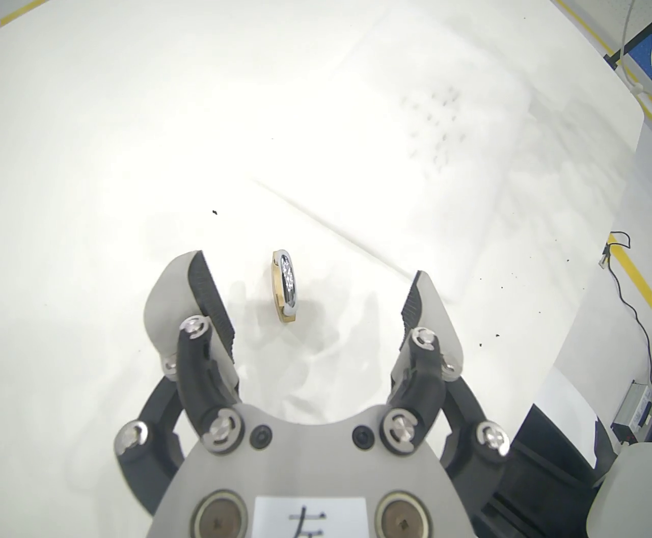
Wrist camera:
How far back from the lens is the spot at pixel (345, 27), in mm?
I'd say 241 millimeters.
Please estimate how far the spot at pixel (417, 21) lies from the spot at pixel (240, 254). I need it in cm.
It comes to 34 centimeters.
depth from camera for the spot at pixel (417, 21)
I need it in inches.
Somewhere near 10 inches.
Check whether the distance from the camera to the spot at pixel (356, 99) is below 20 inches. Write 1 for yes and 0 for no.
1
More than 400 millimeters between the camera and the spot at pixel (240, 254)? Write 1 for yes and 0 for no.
0
